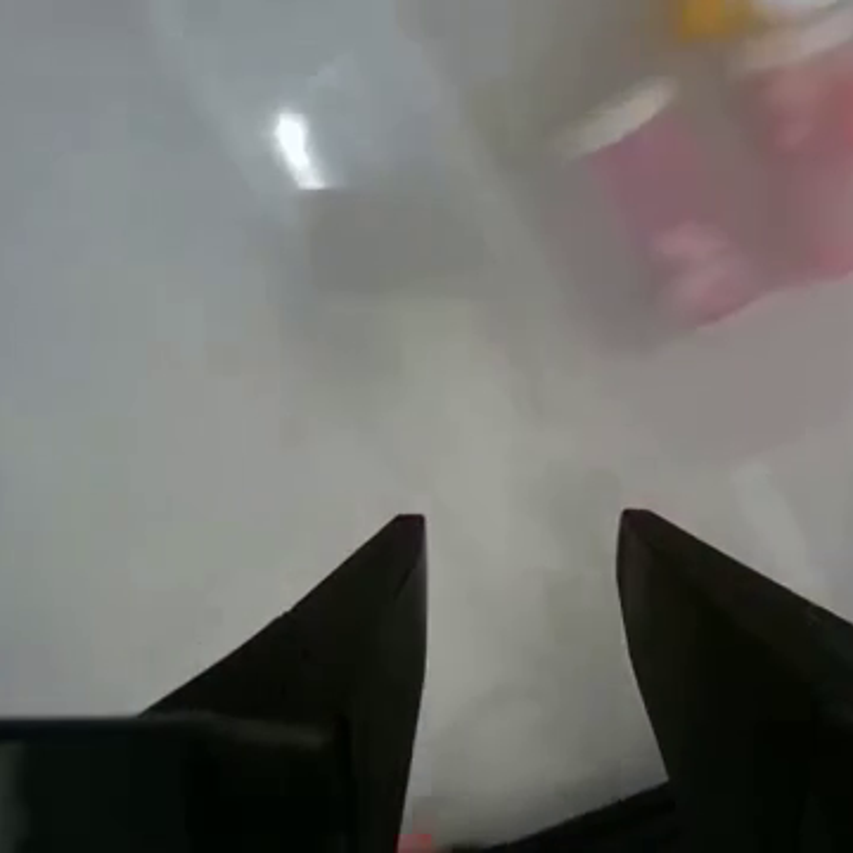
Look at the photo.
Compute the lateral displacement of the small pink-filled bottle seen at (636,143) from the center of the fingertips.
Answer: right by 36mm
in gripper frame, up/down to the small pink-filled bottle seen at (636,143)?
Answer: up by 53mm
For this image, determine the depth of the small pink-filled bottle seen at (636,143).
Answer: 211mm
